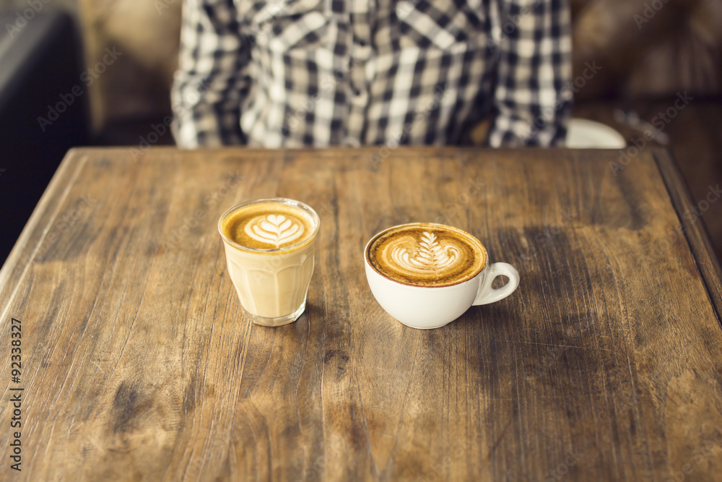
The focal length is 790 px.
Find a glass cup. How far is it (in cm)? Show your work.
Location: (270, 262)
Opposite edges: (270, 326), (277, 197)
Size in the image = √((277 − 270)² + (326 − 197)²) = 129 px
True size ≈ 10.3 cm
Distance from the camera = focal length × true size ÷ size in the image = 790 × 10.3 ÷ 129 = 63.1 cm
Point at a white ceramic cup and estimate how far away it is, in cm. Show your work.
Location: (437, 297)
Opposite edges: (374, 297), (518, 284)
Size in the image = √((518 − 374)² + (297 − 284)²) = 145 px
True size ≈ 11.2 cm
Distance from the camera = focal length × true size ÷ size in the image = 790 × 11.2 ÷ 145 = 61.0 cm
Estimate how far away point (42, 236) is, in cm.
73.7
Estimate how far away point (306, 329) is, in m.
0.64
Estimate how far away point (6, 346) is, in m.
0.62
